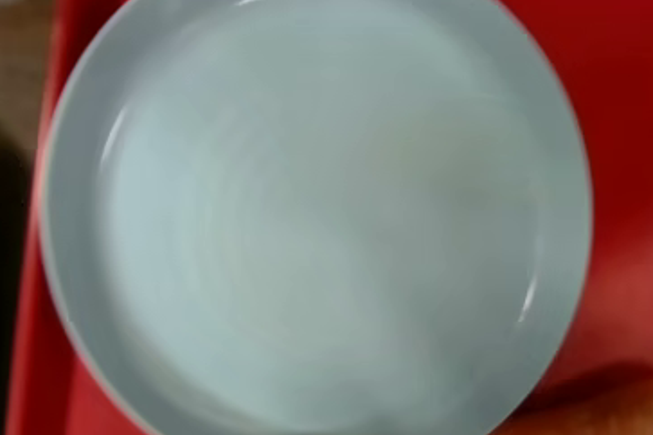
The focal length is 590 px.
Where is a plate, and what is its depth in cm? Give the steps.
Location: (317, 209)
Edge pixels: (42, 234), (590, 234)
Size in the image = 590 − 42 = 548 px
Real size ≈ 18.4 cm
Distance from the camera = focal length × real size ÷ size in the image = 590 × 18.4 ÷ 548 = 19.8 cm
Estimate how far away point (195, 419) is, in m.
0.200
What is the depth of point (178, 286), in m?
0.196
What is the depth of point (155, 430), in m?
0.184
